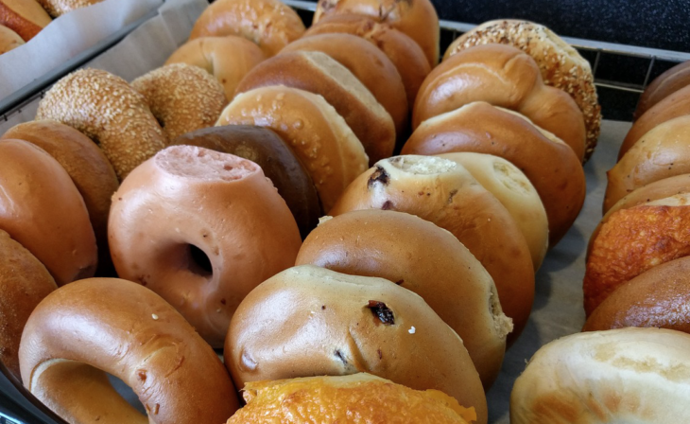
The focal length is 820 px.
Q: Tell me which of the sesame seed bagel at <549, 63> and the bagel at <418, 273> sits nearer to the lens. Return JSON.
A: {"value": "bagel"}
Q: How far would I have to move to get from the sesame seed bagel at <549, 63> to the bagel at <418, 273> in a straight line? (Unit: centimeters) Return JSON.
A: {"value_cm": 24.6}
